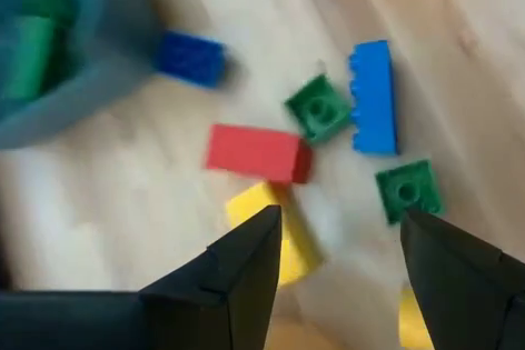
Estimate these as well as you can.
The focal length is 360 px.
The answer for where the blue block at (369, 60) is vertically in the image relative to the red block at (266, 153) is up.
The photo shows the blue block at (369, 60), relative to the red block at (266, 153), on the right.
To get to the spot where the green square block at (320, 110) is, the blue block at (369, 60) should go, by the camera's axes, 1.1 inches left, 1.0 inches down and 0.9 inches forward.
